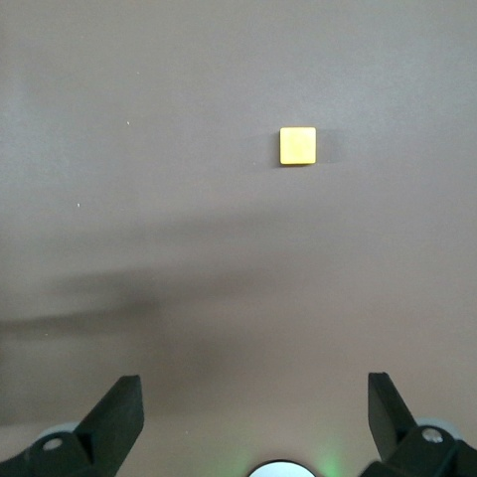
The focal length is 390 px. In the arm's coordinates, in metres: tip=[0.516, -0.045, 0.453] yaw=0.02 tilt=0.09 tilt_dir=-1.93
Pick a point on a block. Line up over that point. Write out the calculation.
Block: at (296, 139)
Where the gripper would land: (280, 219)
Offset right in the picture ≈ 0.025 m
Offset up in the picture ≈ 0.121 m
Picture right, in the arm's axes = (cos(yaw), sin(yaw)) = (cos(0.02), sin(0.02)) = (1.000, 0.020)
Picture up, in the arm's axes = (-sin(yaw), cos(yaw)) = (-0.020, 1.000)
Move = offset right · picture right + offset up · picture up = 0.025 · (1.000, 0.020) + 0.121 · (-0.020, 1.000) = (0.023, 0.121) m
Target = tip + move = (0.516, -0.045) + (0.023, 0.121) = (0.539, 0.076) m
Distance to move = √(0.023² + 0.121²) = 0.123 m
Lined up already (within 0.02 m)? 0.123 ≥ 0.02, so no
